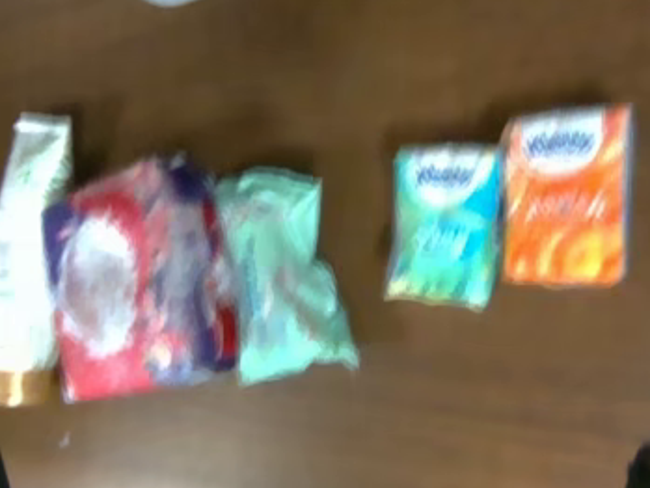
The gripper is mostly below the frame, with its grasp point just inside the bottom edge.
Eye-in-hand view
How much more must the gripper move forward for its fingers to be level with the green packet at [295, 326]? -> approx. 21.8 cm
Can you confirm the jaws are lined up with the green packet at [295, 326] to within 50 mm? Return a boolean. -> false
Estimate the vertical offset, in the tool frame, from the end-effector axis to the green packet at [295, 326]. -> down 10.4 cm
